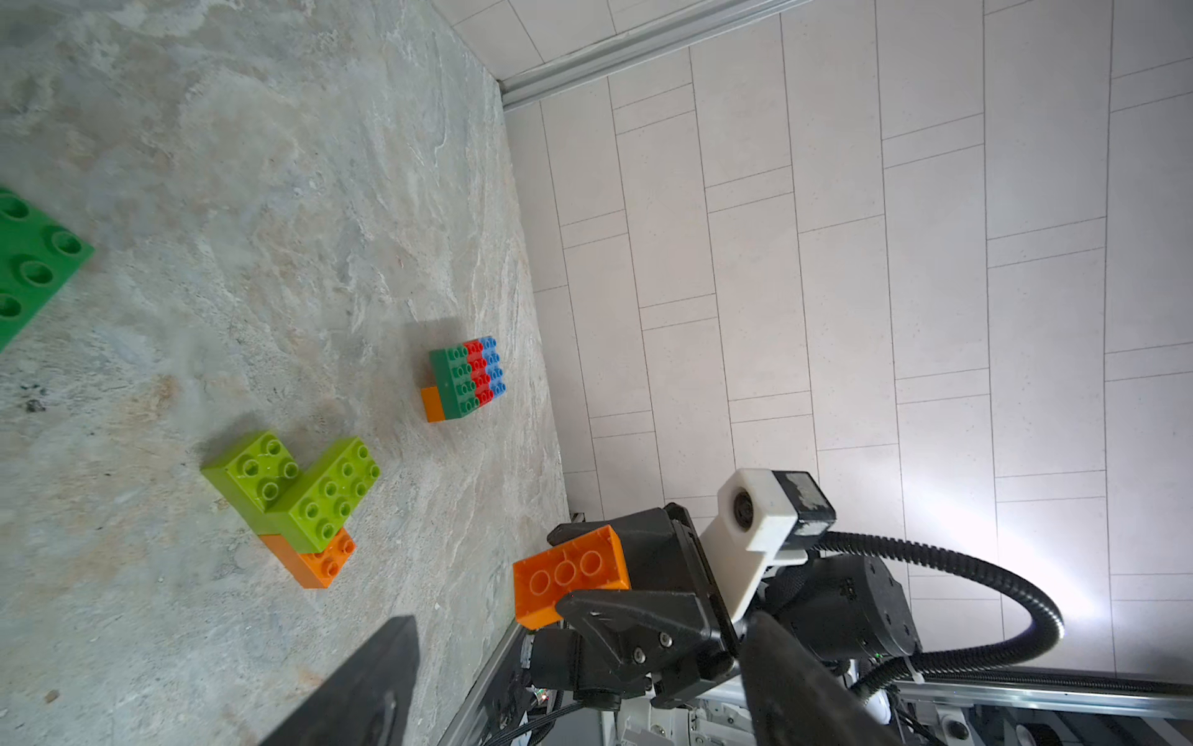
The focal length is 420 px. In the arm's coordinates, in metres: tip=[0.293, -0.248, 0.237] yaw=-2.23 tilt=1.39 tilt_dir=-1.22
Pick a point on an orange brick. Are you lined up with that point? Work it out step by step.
Orange brick: at (312, 568)
Spot straight below the gripper: (27, 634)
Offset right in the image ≈ 0.101 m
Offset up in the image ≈ 0.035 m
Image right, in the arm's axes = (cos(yaw), sin(yaw)) = (cos(-2.23), sin(-2.23)) = (-0.612, -0.790)
Image up, in the arm's axes = (-sin(yaw), cos(yaw)) = (0.790, -0.612)
Move = offset right × image right + offset up × image up = 0.101 × (-0.612, -0.790) + 0.035 × (0.790, -0.612) = (-0.034, -0.101) m
New position = tip + move = (0.293, -0.248) + (-0.034, -0.101) = (0.259, -0.349) m
Distance to move = √((-0.034)² + (-0.101)²) = 0.107 m
Lined up (within 0.02 m)? 0.107 ≥ 0.02, so no
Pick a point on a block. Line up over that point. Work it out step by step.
Block: at (586, 563)
Spot straight below the gripper: (27, 634)
Offset right in the image ≈ 0.124 m
Offset up in the image ≈ 0.031 m
Image right, in the arm's axes = (cos(yaw), sin(yaw)) = (cos(-2.23), sin(-2.23)) = (-0.612, -0.790)
Image up, in the arm's axes = (-sin(yaw), cos(yaw)) = (0.790, -0.612)
Move = offset right × image right + offset up × image up = 0.124 × (-0.612, -0.790) + 0.031 × (0.790, -0.612) = (-0.051, -0.117) m
New position = tip + move = (0.293, -0.248) + (-0.051, -0.117) = (0.242, -0.365) m
Distance to move = √((-0.051)² + (-0.117)²) = 0.128 m
Lined up before moving (within 0.02 m)? 0.128 ≥ 0.02, so no
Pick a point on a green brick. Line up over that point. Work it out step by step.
Green brick: at (312, 508)
Spot straight below the gripper: (27, 634)
Offset right in the image ≈ 0.075 m
Offset up in the image ≈ 0.060 m
Image right, in the arm's axes = (cos(yaw), sin(yaw)) = (cos(-2.23), sin(-2.23)) = (-0.612, -0.790)
Image up, in the arm's axes = (-sin(yaw), cos(yaw)) = (0.790, -0.612)
Move = offset right × image right + offset up × image up = 0.075 × (-0.612, -0.790) + 0.060 × (0.790, -0.612) = (0.002, -0.096) m
New position = tip + move = (0.293, -0.248) + (0.002, -0.096) = (0.295, -0.344) m
Distance to move = √(0.002² + (-0.096)²) = 0.096 m
Lined up before moving (within 0.02 m)? 0.096 ≥ 0.02, so no
